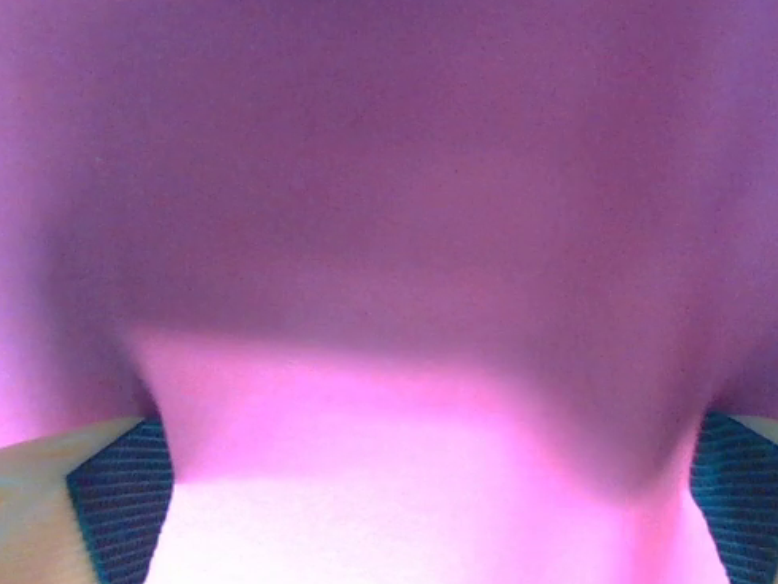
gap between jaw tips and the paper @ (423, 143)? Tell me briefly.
4.7 cm in a straight line.
